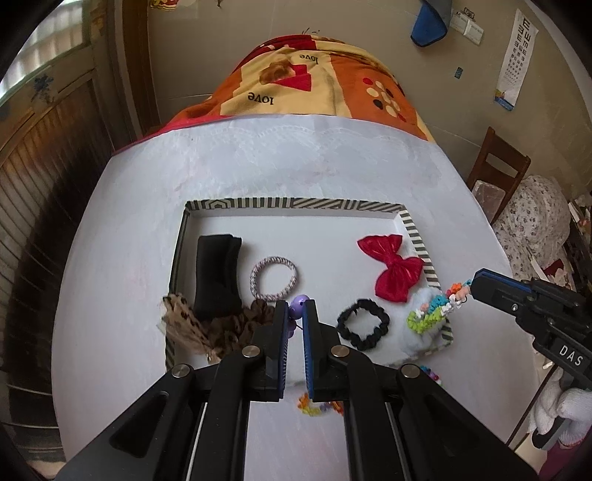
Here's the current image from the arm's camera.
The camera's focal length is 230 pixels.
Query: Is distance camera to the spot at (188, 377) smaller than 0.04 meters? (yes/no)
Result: No
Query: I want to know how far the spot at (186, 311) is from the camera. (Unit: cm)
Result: 20.3 centimeters
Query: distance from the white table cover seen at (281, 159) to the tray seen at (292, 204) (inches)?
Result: 3.9 inches
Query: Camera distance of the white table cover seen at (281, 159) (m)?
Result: 0.354 meters
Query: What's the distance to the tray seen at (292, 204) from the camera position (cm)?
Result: 30.8 centimeters
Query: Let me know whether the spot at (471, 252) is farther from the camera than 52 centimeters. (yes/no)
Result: No
